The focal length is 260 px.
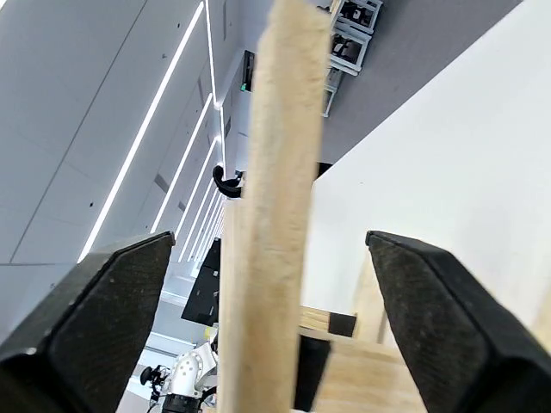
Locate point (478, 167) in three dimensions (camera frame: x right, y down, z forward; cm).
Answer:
(18.8, -5.1, 24.0)

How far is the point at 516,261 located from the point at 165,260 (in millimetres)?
223

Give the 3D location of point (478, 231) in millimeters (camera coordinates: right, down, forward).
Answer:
(170, 7, 216)

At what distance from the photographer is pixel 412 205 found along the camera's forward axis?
31.4cm

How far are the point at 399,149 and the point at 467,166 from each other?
157mm

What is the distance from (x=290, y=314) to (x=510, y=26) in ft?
1.21

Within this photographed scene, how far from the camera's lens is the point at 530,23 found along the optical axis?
0.750 ft

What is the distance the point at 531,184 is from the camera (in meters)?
0.19

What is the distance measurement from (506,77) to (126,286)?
0.34m

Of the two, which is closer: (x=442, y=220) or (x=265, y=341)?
(x=265, y=341)

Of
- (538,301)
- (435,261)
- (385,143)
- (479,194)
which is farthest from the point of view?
(385,143)

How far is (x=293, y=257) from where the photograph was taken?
0.07m

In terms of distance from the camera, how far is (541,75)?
0.20m

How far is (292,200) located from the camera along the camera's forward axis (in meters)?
0.07

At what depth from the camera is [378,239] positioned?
3.61 inches

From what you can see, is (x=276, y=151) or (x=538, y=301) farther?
(x=538, y=301)

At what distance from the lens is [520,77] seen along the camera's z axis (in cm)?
22.5

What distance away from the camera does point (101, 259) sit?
0.220 feet

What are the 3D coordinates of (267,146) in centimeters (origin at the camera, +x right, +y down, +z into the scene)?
(-0.2, -2.1, 7.2)

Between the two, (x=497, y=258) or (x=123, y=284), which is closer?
(x=123, y=284)

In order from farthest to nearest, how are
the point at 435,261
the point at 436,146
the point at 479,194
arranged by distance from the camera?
the point at 436,146 > the point at 479,194 > the point at 435,261

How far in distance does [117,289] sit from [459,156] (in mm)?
318
